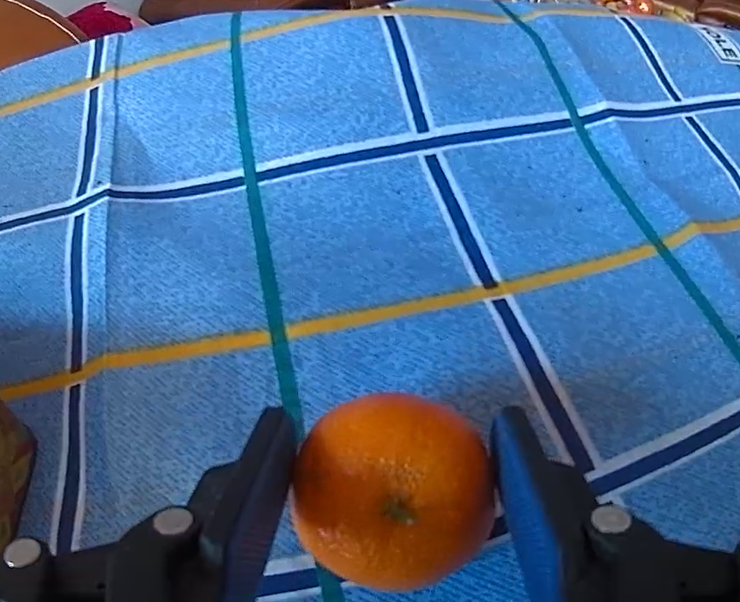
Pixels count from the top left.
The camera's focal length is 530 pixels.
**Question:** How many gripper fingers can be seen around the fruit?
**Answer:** Two fingers

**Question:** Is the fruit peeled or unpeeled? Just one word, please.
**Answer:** Unpeeled

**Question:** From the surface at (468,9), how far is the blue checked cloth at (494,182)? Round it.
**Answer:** 5 inches

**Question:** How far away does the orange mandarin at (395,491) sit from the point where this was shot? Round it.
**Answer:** 4 inches

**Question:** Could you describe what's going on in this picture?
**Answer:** A dark two-fingered gripper has its fingers on either side of a round orange citrus fruit. Below it is a blue checked cloth with navy, white, yellow and green lines, and a few partly visible objects sit along the far edge.

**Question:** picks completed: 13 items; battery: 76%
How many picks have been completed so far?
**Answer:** So far, 13 items have been picked.

